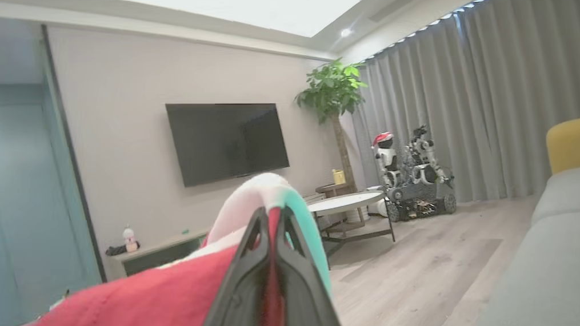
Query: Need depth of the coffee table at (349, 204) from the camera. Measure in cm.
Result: Around 209.1 centimetres.
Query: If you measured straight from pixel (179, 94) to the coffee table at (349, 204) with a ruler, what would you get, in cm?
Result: Around 173.9 centimetres.
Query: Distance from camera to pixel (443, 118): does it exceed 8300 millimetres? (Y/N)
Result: N.
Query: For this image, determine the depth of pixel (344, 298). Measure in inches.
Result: Around 61.7 inches.
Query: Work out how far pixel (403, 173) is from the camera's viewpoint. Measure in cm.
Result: Around 348.9 centimetres.
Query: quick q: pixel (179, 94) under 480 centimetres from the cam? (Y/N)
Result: Y.
